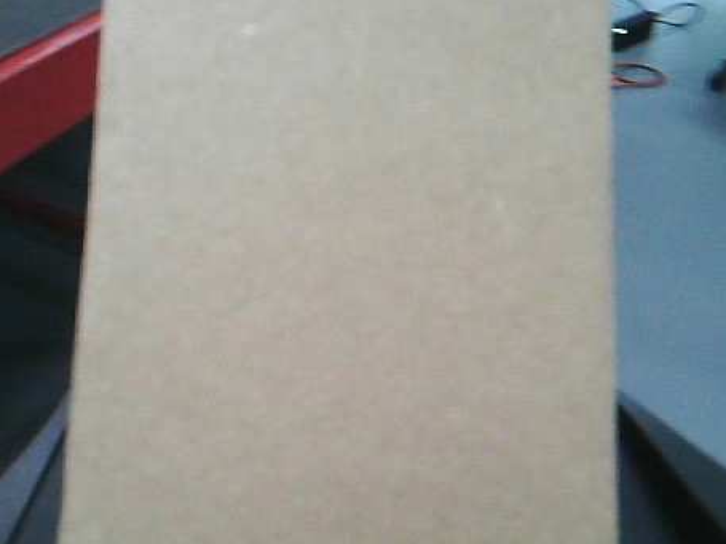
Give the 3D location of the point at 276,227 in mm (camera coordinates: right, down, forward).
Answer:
(-9, -5, 79)

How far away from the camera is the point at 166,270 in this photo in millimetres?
79

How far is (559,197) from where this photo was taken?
82 mm

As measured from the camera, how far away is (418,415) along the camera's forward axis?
8.0cm

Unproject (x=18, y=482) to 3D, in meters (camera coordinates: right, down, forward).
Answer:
(-0.037, 0.023, 0.086)

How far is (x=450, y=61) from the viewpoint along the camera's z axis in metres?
0.083

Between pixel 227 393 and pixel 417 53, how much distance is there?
0.131ft

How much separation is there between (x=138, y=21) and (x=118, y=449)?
0.144ft

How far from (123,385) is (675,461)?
58 millimetres

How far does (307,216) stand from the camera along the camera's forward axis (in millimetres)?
80

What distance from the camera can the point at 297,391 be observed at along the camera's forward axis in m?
0.079

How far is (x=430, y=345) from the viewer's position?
0.080 m

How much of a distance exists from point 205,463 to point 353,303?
0.021 meters

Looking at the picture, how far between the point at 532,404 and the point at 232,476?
0.030 meters

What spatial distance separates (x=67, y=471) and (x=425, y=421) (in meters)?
0.035

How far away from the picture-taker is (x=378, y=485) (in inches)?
3.12

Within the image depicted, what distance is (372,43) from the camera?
0.269ft

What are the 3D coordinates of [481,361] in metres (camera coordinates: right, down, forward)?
(0.012, 0.009, 0.080)
